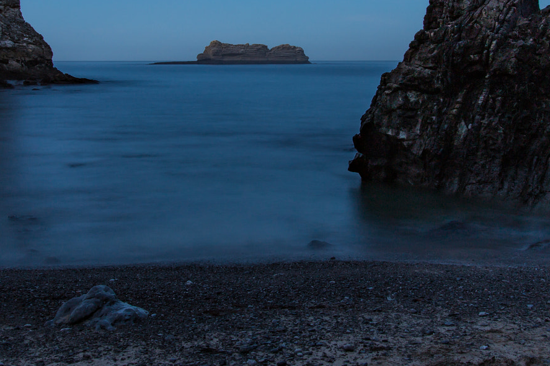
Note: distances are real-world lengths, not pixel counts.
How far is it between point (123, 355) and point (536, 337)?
9.83ft

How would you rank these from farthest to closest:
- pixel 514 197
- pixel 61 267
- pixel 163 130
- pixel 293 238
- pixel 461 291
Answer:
pixel 163 130 → pixel 514 197 → pixel 293 238 → pixel 61 267 → pixel 461 291

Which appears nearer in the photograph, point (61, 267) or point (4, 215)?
point (61, 267)

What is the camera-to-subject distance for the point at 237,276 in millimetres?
6896

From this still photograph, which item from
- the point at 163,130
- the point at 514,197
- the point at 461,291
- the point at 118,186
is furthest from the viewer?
the point at 163,130

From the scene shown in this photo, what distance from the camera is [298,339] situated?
474 centimetres

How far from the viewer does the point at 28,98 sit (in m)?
36.3

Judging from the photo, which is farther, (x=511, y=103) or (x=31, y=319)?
(x=511, y=103)

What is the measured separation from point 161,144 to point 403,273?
45.9ft

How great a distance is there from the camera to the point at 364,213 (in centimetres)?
1052

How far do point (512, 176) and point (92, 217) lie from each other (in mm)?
7197

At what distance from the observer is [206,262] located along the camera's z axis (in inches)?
313

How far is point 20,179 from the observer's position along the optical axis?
44.5ft

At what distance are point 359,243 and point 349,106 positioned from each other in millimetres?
25037

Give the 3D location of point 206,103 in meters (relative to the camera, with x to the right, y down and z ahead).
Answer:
(-4.20, -4.97, 37.91)

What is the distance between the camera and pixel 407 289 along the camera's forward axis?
606cm

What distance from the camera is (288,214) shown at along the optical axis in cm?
1069

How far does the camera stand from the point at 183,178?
548 inches

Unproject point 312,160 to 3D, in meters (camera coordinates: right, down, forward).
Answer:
(0.99, -0.65, 16.56)

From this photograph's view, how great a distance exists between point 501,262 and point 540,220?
9.04 feet

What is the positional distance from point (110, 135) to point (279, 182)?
10252mm

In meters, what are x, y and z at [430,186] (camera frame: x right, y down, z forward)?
(2.86, 0.02, 11.58)

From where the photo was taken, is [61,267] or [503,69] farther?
[503,69]
